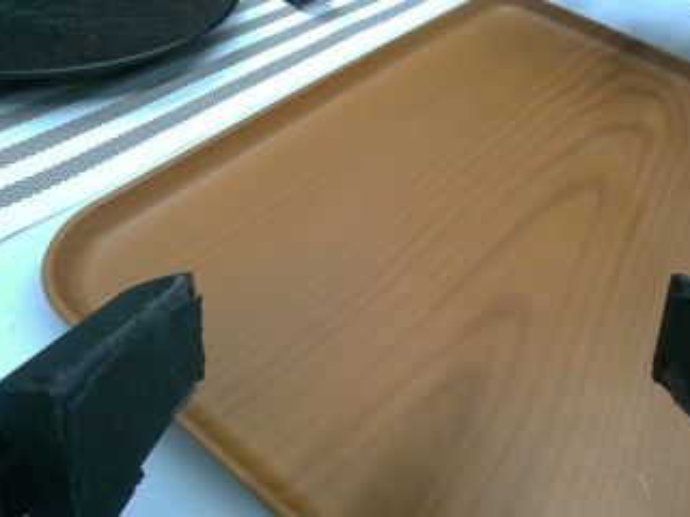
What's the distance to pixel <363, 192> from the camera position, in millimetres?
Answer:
It's about 211 millimetres away.
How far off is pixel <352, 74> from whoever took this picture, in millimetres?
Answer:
261 millimetres.
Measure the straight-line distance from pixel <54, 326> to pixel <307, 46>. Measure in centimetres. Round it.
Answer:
I'd say 22 centimetres.
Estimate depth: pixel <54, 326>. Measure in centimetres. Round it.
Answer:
I'd say 16 centimetres.
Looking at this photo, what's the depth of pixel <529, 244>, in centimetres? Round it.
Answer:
20 centimetres or so.
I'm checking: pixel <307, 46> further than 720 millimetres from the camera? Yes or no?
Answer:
no
